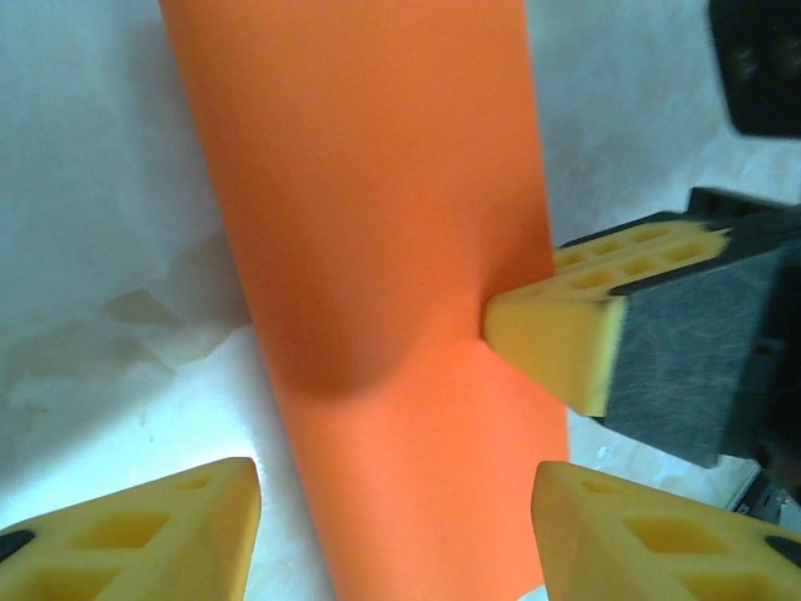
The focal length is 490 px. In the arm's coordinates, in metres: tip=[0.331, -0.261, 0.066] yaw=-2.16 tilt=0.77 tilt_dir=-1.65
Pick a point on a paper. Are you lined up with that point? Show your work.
Paper: at (376, 188)
Where the gripper would land if it went straight down: (291, 425)
Error right in the image ≈ 0.013 m
Error up in the image ≈ 0.058 m
Image right, in the arm's axes = (cos(yaw), sin(yaw)) = (cos(-2.16), sin(-2.16)) = (-0.556, -0.831)
Image up, in the arm's axes = (-sin(yaw), cos(yaw)) = (0.831, -0.556)
Move = error right * image right + error up * image up = 0.013 * (-0.556, -0.831) + 0.058 * (0.831, -0.556) = (0.041, -0.043) m
Goal = tip + move = (0.331, -0.261) + (0.041, -0.043) = (0.372, -0.304) m
Length of the move = sqrt(0.041^2 + (-0.043)^2) = 0.059 m
Lined up (within 0.02 m)? 0.059 >= 0.02, so no
